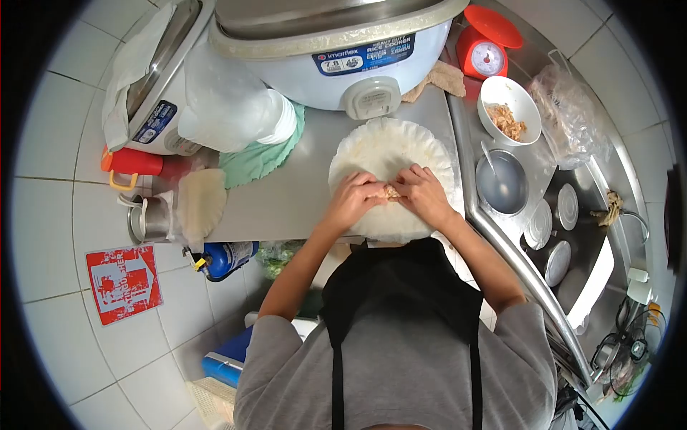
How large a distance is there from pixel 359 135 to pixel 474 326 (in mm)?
407

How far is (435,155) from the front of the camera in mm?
414

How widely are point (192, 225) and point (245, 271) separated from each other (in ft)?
2.507

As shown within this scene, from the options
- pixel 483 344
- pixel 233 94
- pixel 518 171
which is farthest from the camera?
pixel 518 171

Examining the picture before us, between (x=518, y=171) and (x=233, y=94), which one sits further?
(x=518, y=171)

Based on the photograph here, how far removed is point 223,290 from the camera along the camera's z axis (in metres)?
0.937

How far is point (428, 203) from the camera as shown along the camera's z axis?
1.153 ft

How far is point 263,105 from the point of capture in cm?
34.9

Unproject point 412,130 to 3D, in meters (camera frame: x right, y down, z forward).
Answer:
(0.135, -0.187, 0.417)

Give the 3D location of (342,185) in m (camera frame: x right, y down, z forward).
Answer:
(-0.008, -0.064, 0.401)

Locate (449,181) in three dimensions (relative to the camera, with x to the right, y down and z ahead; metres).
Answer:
(0.210, -0.079, 0.412)

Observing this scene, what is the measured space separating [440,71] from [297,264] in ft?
1.676

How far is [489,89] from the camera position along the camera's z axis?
41.7 centimetres

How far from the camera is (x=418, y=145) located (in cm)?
42.1

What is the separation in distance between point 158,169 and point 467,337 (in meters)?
0.952

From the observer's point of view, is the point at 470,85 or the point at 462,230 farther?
the point at 470,85

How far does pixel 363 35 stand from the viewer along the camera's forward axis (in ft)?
0.559

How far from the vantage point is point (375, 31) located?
167mm

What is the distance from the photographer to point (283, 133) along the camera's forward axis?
407 mm

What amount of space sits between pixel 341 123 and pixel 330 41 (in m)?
0.309

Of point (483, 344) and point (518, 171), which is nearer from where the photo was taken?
point (483, 344)

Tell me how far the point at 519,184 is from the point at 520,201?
0.042 metres

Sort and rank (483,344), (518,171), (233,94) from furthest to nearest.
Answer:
(518,171)
(233,94)
(483,344)
